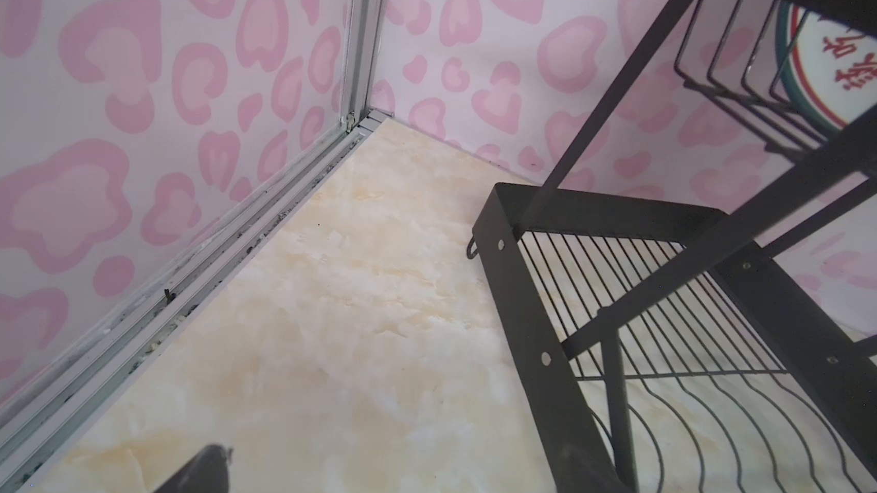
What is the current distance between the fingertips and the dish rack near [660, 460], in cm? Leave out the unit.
25.8
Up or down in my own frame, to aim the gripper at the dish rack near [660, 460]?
down
